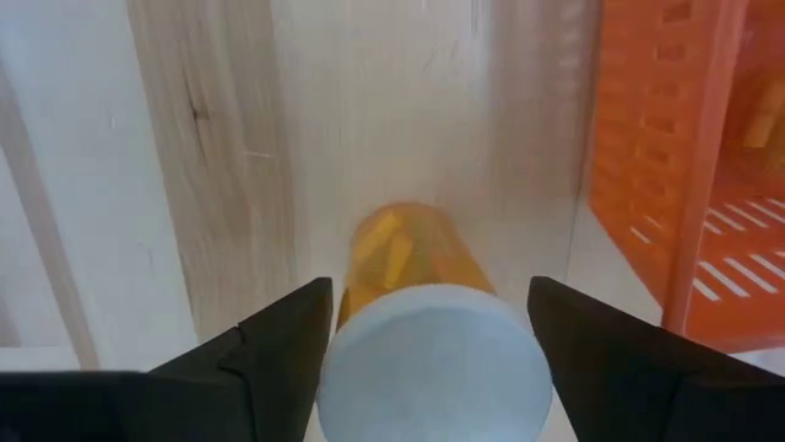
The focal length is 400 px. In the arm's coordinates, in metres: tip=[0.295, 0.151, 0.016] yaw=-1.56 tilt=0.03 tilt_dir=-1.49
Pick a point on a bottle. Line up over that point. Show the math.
Bottle: at (422, 322)
Where the gripper would land: (432, 290)
Gap right in the picture ≈ -0.007 m
Gap up in the picture ≈ 0.016 m, after correcting for the viewing angle (in raw pixels, the point is below the landing spot)
Picture right, in the arm's axes = (cos(yaw), sin(yaw)) = (cos(-1.56), sin(-1.56)) = (0.011, -1.000)
Picture up, in the arm's axes = (-sin(yaw), cos(yaw)) = (1.000, 0.011)
Move = gap right * picture right + gap up * picture up = -0.007 * (0.011, -1.000) + 0.016 * (1.000, 0.011) = (0.016, 0.007) m
Goal = tip + move = (0.295, 0.151) + (0.016, 0.007) = (0.311, 0.158) m
Length of the move = sqrt(0.016^2 + 0.007^2) = 0.017 m
Already lined up (within 0.02 m)? 0.017 < 0.02, so yes
